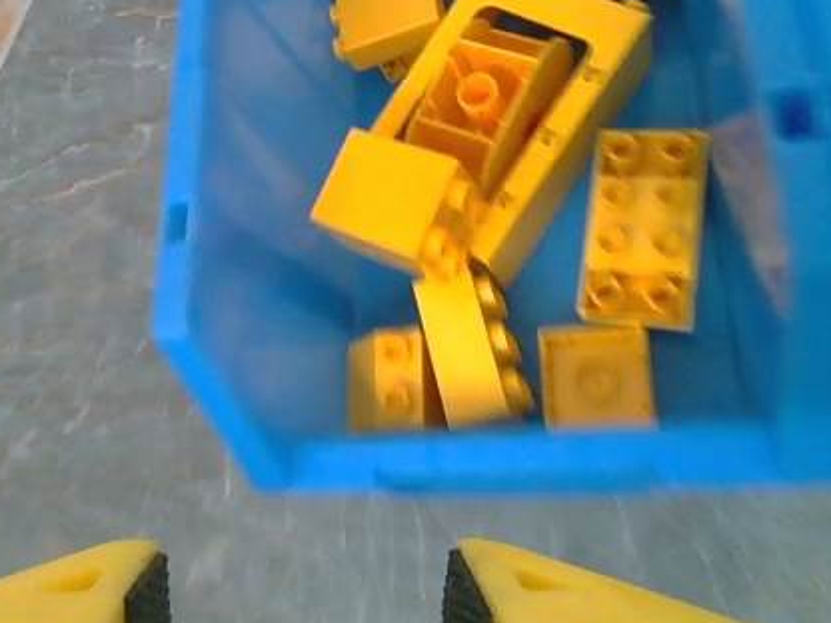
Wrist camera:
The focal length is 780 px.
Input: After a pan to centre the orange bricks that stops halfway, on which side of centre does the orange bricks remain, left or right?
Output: Right.
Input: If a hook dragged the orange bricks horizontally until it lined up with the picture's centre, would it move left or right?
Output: Left.
